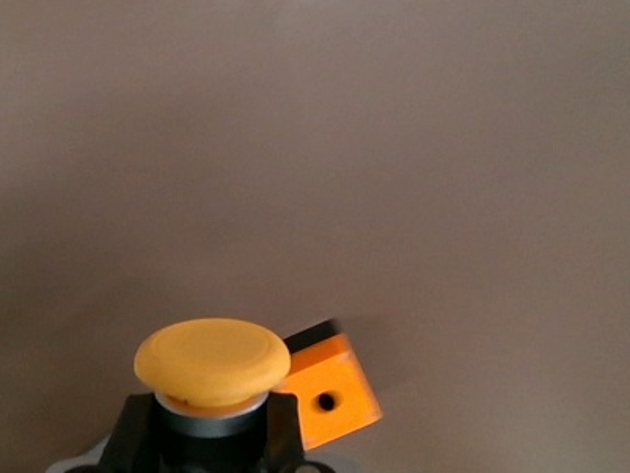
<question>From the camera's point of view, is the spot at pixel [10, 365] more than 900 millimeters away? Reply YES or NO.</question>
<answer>NO</answer>
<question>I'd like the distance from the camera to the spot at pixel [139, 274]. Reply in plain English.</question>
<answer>Around 537 millimeters.</answer>
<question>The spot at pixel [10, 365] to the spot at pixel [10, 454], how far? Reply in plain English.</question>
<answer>roughly 100 millimeters</answer>
